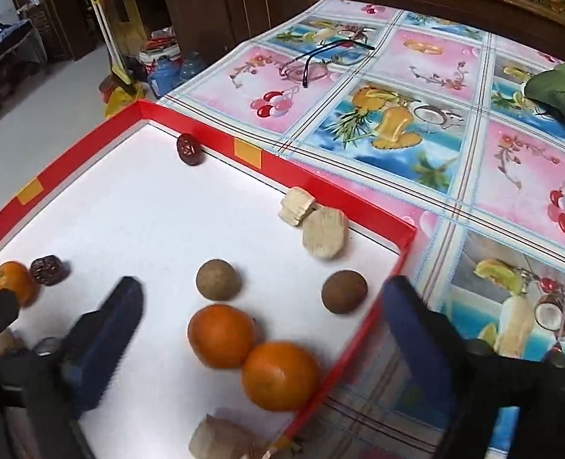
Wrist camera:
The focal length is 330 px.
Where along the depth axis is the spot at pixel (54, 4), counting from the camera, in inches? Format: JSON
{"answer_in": 81.9}
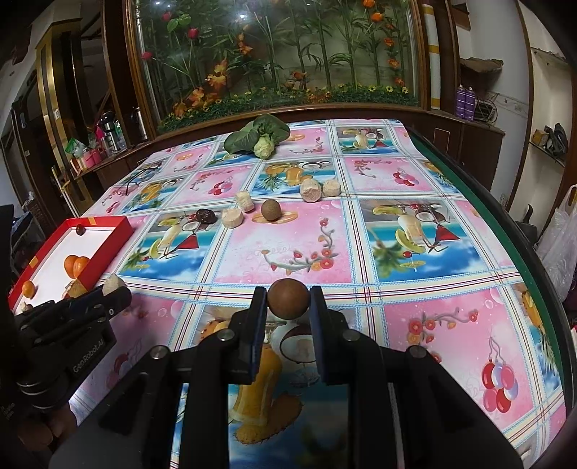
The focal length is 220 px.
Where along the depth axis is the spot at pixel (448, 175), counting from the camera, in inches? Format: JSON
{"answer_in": 11.7}
